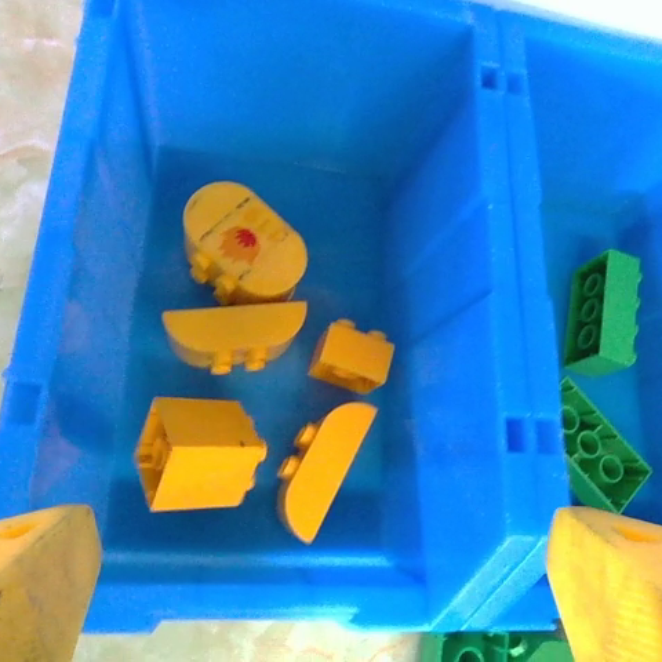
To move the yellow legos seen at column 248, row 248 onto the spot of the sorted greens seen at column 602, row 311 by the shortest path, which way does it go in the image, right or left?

Right.

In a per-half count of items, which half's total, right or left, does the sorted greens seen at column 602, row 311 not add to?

Left.

